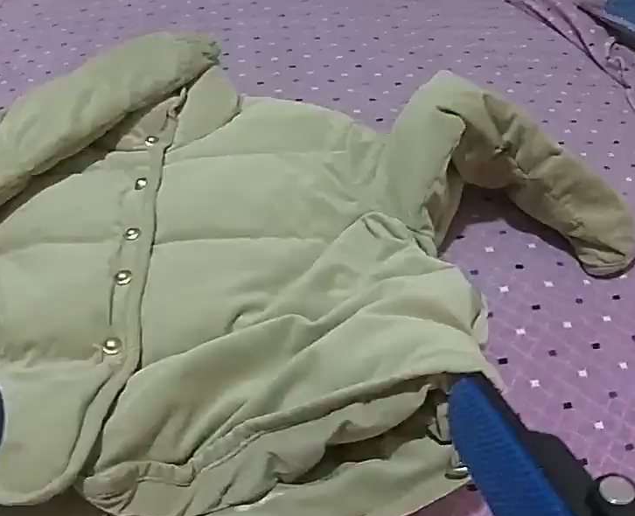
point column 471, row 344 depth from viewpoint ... 30.2 cm
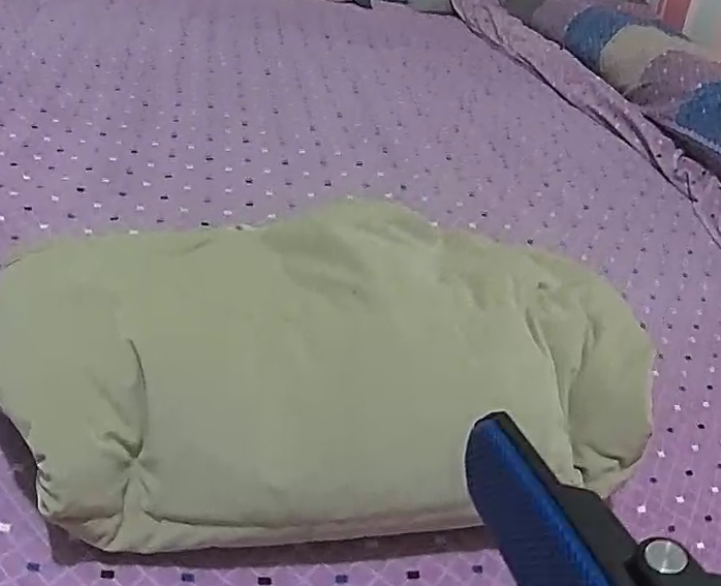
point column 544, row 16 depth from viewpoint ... 146.7 cm
